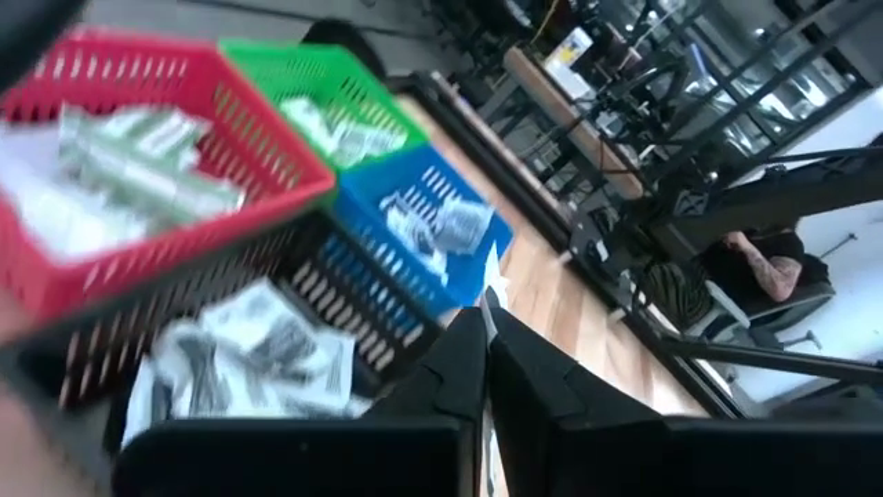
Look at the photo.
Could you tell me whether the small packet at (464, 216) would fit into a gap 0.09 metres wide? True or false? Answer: True.
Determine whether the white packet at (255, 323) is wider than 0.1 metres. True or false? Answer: False.
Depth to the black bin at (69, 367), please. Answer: ~0.142 metres.
